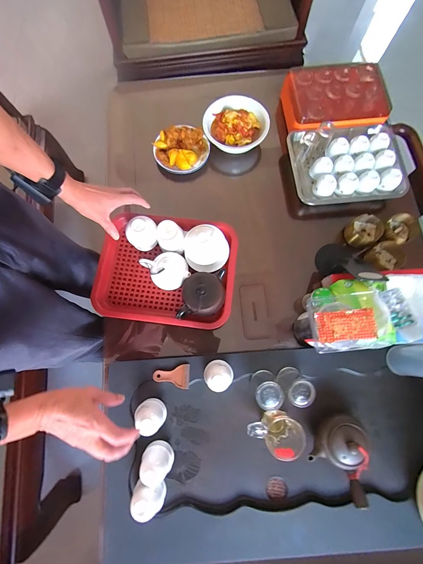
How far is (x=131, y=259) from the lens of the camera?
62.0 cm

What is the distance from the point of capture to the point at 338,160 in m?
0.64

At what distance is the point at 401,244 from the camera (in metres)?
0.61

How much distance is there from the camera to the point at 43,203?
47.6cm

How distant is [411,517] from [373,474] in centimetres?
9.1

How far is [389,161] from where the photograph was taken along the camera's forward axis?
2.082ft

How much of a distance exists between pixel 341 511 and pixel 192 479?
11.19 inches

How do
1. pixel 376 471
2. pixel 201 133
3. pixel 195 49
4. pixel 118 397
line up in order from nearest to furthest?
pixel 118 397, pixel 376 471, pixel 201 133, pixel 195 49

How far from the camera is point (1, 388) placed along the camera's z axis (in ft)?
1.09

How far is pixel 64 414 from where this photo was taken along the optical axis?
0.36m

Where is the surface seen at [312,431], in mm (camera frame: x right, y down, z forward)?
(200, 297, 489)

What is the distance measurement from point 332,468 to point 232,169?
782 millimetres

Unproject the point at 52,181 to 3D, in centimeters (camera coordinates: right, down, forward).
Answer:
(-27.8, -17.6, 43.0)

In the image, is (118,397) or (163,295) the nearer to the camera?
(118,397)

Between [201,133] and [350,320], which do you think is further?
[201,133]

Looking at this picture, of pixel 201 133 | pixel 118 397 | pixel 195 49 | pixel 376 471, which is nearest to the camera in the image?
pixel 118 397

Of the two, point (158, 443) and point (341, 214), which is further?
point (341, 214)

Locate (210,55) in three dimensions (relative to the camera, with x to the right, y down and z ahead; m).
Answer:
(-0.005, -0.879, 0.951)

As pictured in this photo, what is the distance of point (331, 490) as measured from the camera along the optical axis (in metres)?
0.47

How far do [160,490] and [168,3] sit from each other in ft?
5.02

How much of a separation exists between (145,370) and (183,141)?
596 mm

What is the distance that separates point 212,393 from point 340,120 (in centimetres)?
77.8

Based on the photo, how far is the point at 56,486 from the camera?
87.0 cm
